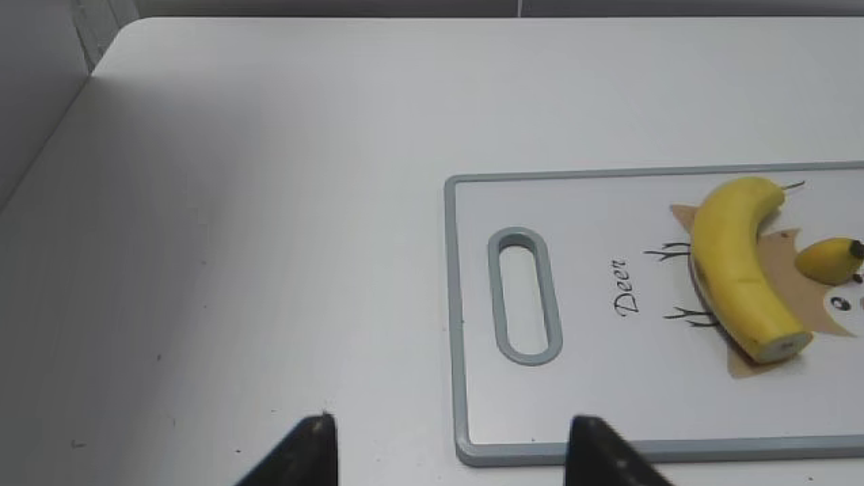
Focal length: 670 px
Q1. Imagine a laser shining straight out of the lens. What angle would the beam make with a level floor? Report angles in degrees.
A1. 47

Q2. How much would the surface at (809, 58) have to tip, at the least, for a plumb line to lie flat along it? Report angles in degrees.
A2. 90

